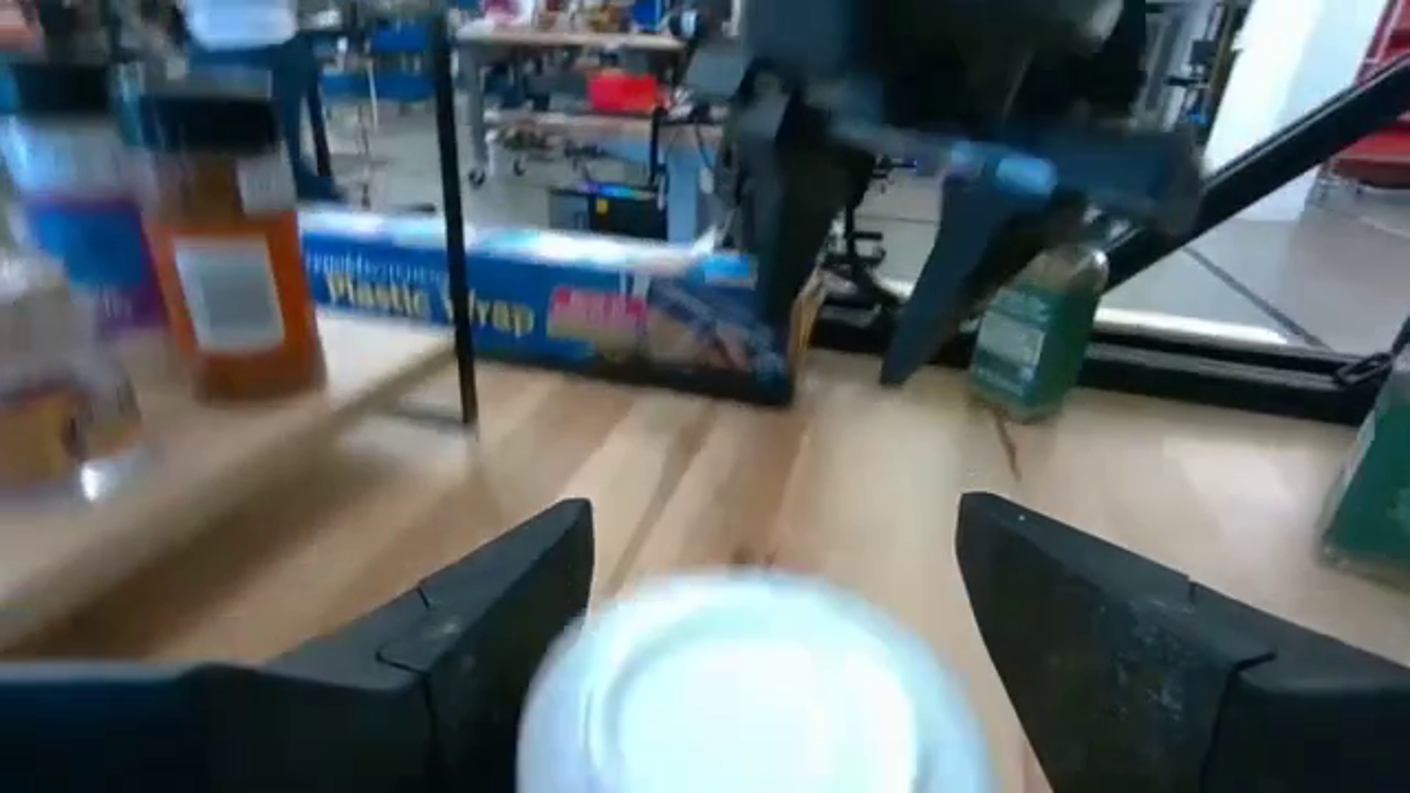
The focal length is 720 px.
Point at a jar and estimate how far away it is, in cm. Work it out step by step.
Pixel: (212, 175)
Edge pixels: (188, 75), (266, 398)
Apparent span = √((266 - 188)² + (398 - 75)²) = 332 px
True span ≈ 10.4 cm
Distance from the camera = focal length · true span / apparent span = 720 · 10.4 / 332 = 22.6 cm
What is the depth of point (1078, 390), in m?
0.416
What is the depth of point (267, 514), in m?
0.270
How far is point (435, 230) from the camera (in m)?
0.424
